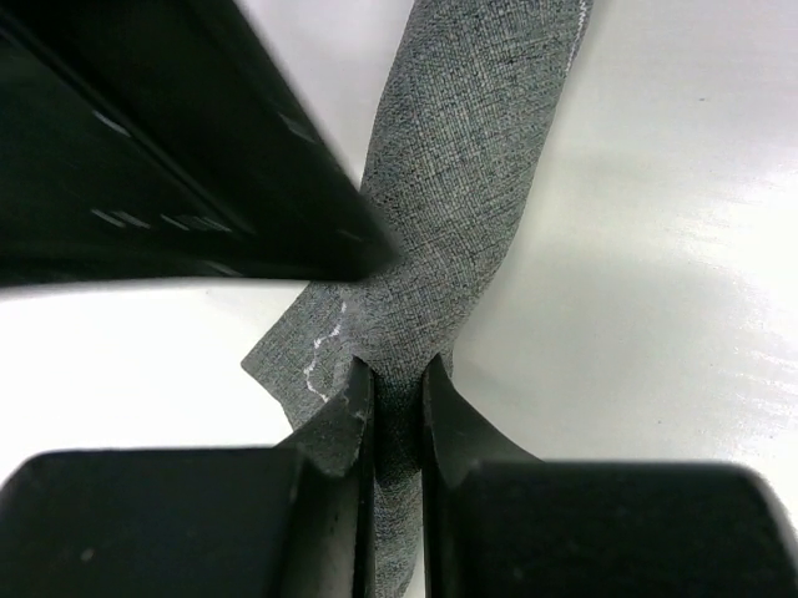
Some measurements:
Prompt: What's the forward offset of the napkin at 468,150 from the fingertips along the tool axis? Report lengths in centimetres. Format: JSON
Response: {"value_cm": 3.4}

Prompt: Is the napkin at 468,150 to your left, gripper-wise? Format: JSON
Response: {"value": false}

